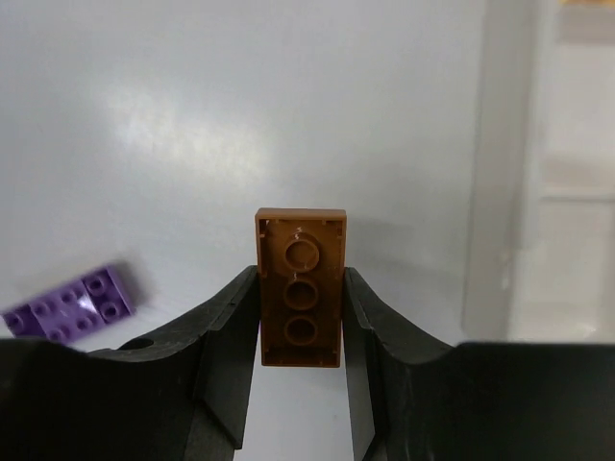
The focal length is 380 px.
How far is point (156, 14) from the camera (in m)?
0.198
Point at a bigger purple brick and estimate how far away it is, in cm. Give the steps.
Pixel: (92, 302)
Edge pixels: (56, 287), (79, 337)
Size in pixels = sqrt((79 - 56)^2 + (337 - 287)^2) = 55 px
Real size: about 2.9 cm
Distance from the camera = focal length * real size / size in pixels = 380 * 2.9 / 55 = 20.0 cm
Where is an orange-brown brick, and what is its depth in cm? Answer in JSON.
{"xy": [300, 242], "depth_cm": 13.3}
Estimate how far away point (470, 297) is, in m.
0.226
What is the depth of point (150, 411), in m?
0.055
